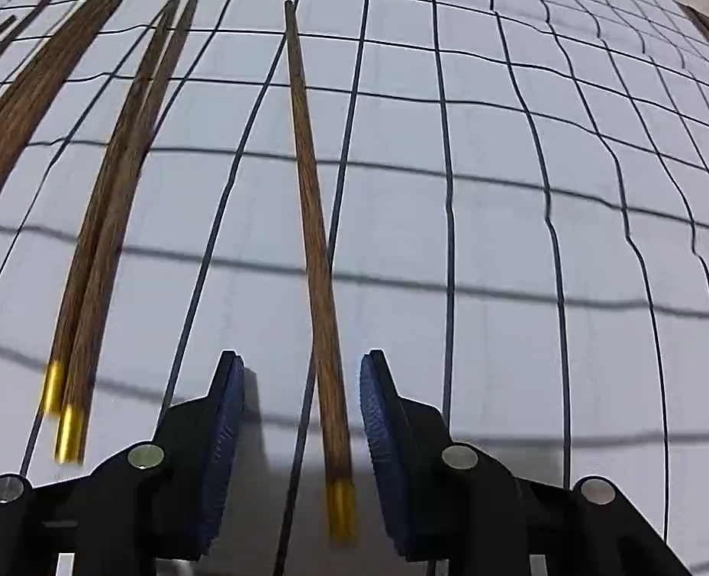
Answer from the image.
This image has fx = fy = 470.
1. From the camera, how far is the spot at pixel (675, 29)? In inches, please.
11.6 in
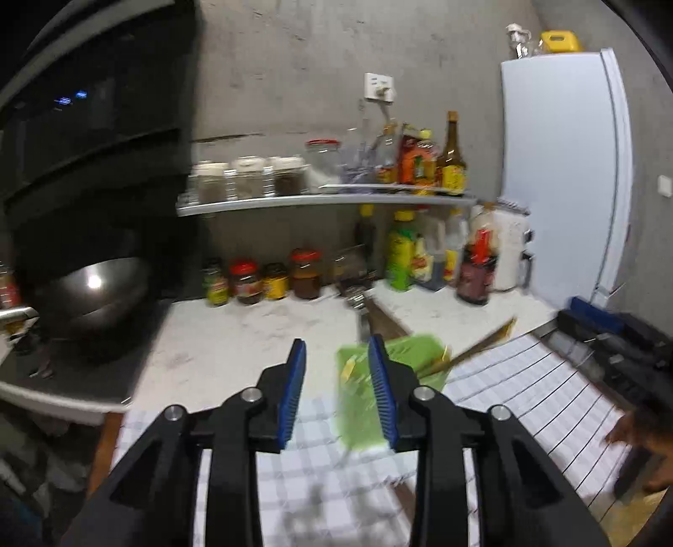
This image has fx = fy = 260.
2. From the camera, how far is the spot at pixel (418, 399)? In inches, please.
2.8 in
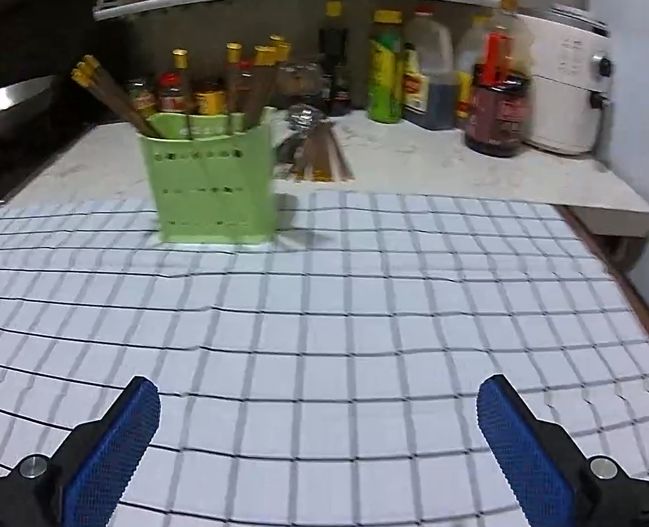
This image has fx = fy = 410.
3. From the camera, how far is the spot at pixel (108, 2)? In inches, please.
25.1 in
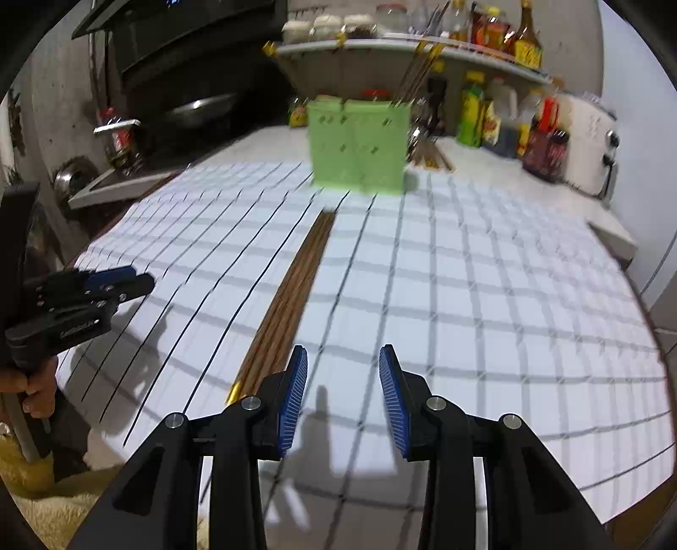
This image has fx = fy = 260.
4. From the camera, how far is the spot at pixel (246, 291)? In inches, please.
8.9 in
